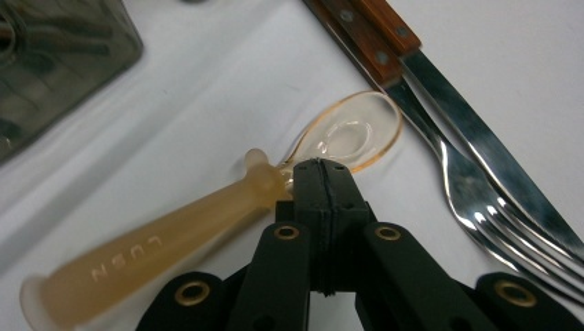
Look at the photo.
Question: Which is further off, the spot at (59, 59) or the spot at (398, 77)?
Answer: The spot at (398, 77).

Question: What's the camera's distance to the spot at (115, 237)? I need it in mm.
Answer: Around 105mm.

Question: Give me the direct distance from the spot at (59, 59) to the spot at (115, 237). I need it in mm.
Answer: Around 64mm.

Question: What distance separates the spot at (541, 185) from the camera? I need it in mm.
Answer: Around 125mm.

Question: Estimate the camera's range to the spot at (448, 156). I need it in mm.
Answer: Around 122mm.

